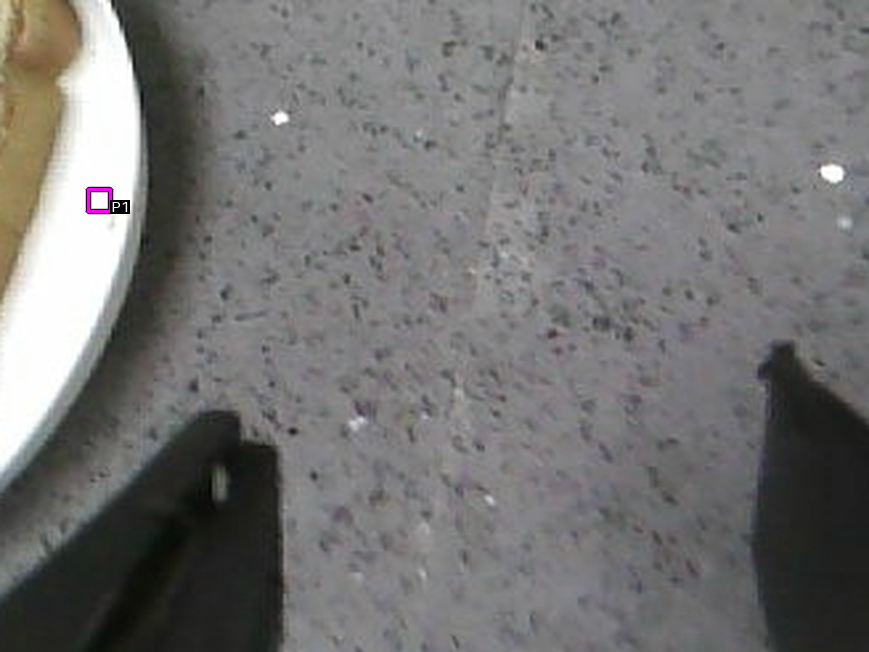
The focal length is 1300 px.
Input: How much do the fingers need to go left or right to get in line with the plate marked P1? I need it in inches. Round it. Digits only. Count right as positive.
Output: -4
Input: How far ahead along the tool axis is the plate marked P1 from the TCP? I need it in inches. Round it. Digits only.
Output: 7
